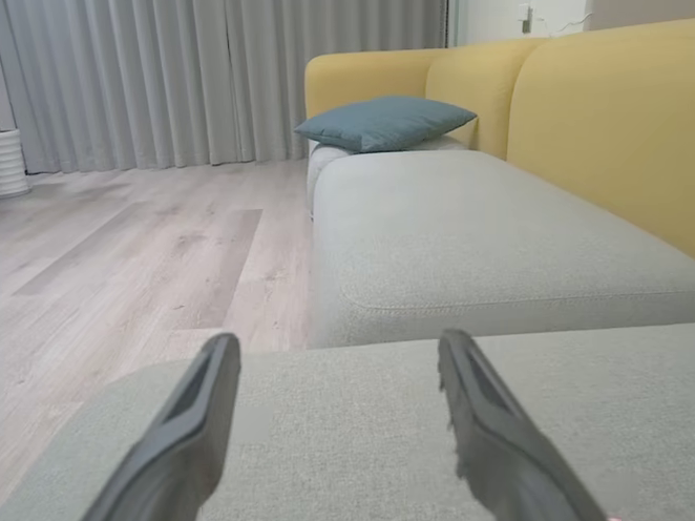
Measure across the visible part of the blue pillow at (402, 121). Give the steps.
True span ≈ 57.6 cm
Endpoints: (307, 137), (468, 110)
Span in the image = √((468 − 307)² + (137 − 110)²) = 163 px
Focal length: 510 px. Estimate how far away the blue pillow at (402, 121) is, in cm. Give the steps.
Depth = focal length × true span / span in the image = 510 × 57.6 / 163 = 180.2 cm
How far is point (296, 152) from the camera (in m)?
3.709
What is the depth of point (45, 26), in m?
3.291
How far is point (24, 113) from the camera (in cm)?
351.6
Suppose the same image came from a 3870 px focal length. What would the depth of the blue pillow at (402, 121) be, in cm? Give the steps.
Depth = focal length × true span / span in the image = 3870 × 57.6 / 163 = 1367.6 cm
